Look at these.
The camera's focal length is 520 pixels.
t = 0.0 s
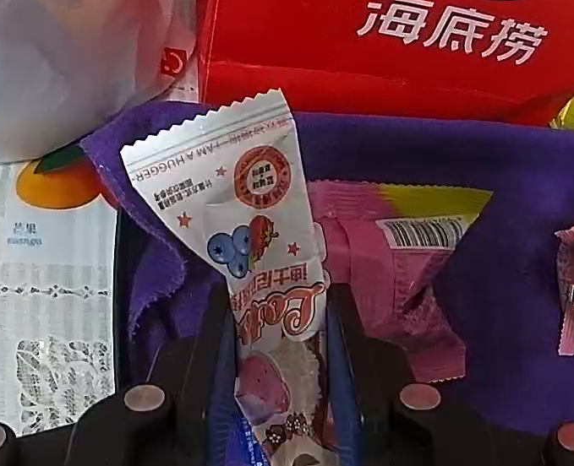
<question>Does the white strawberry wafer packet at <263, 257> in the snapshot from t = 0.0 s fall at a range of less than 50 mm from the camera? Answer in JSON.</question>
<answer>{"result": false}</answer>
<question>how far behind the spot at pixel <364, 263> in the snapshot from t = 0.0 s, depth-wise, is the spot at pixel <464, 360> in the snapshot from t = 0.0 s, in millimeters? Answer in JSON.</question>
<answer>{"result_mm": 43}</answer>
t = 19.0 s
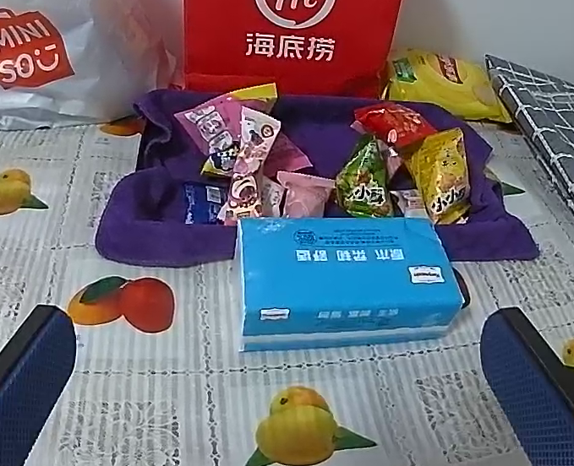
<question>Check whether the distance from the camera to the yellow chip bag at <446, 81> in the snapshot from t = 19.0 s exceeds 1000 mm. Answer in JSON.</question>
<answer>{"result": false}</answer>
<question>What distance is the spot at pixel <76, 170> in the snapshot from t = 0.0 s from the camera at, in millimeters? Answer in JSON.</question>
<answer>{"result_mm": 242}</answer>
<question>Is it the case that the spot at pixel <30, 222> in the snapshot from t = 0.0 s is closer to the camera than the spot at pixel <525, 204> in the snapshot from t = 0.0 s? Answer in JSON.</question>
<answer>{"result": true}</answer>
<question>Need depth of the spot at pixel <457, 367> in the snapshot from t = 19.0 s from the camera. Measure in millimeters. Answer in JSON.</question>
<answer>{"result_mm": 374}</answer>
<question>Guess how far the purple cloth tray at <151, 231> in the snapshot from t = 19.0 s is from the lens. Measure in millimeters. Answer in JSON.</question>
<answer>{"result_mm": 395}</answer>
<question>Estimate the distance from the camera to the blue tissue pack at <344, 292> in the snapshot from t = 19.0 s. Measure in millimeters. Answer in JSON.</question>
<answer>{"result_mm": 343}</answer>
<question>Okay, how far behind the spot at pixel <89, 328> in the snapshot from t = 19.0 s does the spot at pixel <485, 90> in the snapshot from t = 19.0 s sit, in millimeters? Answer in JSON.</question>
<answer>{"result_mm": 264}</answer>
